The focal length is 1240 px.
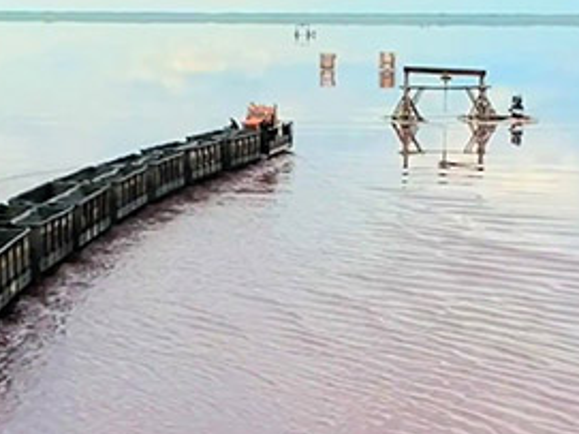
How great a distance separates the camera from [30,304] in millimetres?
26552

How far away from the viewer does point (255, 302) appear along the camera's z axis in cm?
2606

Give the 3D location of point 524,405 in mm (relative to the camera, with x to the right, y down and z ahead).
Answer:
(3584, 2867, 18630)

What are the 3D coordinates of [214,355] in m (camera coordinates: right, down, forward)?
(-1.32, 2.46, 21.92)

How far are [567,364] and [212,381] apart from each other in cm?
597

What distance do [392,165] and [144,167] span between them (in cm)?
1373

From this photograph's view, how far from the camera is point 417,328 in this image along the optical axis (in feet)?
76.8

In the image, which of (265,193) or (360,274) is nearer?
(360,274)

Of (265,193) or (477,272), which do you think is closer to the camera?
(477,272)

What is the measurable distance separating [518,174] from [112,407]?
1208 inches

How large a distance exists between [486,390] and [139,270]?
12.8 meters

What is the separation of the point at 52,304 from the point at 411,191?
760 inches

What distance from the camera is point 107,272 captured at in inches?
1183

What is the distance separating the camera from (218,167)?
165 feet

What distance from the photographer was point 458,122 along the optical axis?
76054 millimetres

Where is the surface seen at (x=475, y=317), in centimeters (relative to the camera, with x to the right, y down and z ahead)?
(366, 197, 2412)

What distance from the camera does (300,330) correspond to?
23530 millimetres

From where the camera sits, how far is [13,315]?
2554cm

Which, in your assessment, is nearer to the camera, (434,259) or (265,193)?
(434,259)

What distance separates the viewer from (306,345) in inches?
884

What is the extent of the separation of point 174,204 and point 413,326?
782 inches
